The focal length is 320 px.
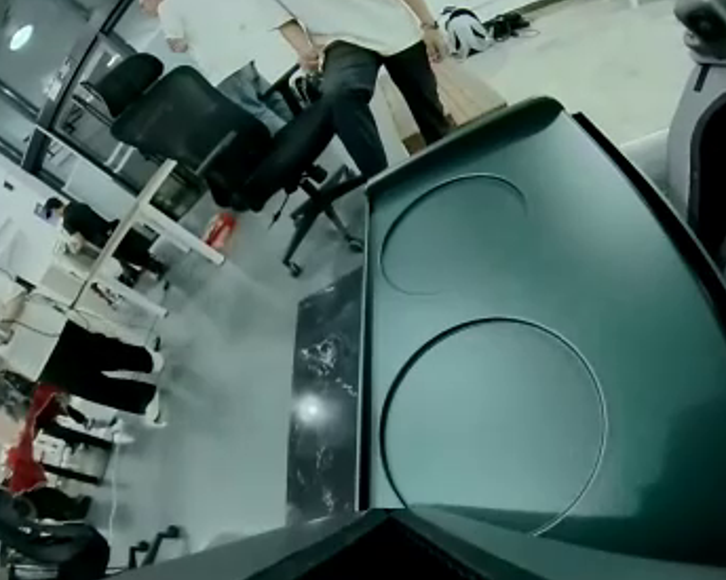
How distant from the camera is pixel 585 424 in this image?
0.079 metres

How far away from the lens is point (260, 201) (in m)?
1.230

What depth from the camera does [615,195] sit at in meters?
0.117

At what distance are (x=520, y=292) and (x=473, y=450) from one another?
0.065 metres

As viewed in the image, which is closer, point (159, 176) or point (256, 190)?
point (256, 190)

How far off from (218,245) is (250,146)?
1423 millimetres

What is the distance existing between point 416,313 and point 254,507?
1165mm

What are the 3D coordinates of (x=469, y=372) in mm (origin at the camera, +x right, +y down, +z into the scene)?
(40, 30, 112)

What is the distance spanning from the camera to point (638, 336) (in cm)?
8.4

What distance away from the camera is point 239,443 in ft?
3.791

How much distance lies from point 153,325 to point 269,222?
1.689 meters

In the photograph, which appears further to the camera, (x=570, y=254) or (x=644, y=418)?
(x=570, y=254)

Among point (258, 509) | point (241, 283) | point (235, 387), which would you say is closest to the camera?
point (258, 509)

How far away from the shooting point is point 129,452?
1825 mm

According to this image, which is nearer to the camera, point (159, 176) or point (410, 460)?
point (410, 460)

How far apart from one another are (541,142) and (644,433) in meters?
0.156

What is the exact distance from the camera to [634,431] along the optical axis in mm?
70

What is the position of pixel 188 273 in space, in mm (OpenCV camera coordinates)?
(-1602, -198, 2820)

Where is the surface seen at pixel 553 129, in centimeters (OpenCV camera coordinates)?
(10.5, -9.6, 16.1)

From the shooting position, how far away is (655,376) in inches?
2.94

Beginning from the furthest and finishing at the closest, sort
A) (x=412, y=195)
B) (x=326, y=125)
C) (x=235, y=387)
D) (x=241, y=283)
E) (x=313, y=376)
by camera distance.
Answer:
(x=241, y=283) → (x=235, y=387) → (x=326, y=125) → (x=313, y=376) → (x=412, y=195)

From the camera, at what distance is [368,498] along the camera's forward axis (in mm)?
106

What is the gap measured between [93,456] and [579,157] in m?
3.816
